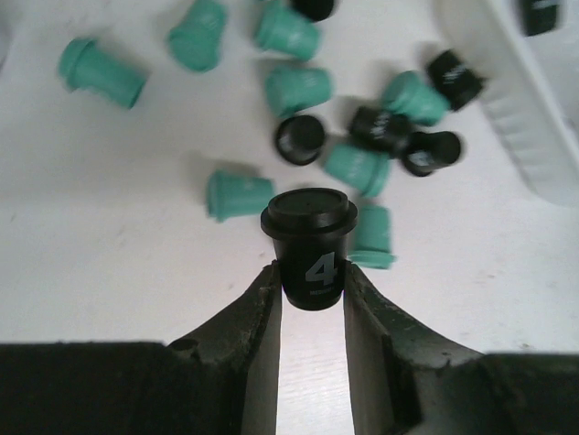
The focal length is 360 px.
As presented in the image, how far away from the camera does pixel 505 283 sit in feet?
1.018

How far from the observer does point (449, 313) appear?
0.298 metres

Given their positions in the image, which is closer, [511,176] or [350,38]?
[350,38]

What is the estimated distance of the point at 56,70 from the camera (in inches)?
9.49

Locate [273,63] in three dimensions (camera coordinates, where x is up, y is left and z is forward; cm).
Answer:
(11.6, 1.2, 27.1)

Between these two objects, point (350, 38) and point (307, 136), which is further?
point (350, 38)

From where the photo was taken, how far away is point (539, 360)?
0.118 ft

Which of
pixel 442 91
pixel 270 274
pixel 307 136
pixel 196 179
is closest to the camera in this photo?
pixel 270 274

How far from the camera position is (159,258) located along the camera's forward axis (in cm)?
25.3

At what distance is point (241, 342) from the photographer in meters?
0.076

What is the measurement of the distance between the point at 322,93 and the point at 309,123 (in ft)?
0.119

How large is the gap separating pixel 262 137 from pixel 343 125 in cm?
6.5

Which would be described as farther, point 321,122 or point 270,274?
point 321,122

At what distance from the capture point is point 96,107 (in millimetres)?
246

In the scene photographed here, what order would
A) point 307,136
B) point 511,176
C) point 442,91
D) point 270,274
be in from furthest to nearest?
point 511,176, point 442,91, point 307,136, point 270,274

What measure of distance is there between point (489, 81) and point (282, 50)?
0.547 feet

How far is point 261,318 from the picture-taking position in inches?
3.53

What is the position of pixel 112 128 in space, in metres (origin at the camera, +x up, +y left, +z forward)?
(0.062, 0.123, 0.248)

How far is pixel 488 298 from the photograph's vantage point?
307mm

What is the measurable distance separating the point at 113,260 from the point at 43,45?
153 millimetres

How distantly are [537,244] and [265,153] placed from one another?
256mm

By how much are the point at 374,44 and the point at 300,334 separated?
9.37 inches

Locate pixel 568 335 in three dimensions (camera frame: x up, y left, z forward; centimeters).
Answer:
(-10.8, -25.4, 32.2)
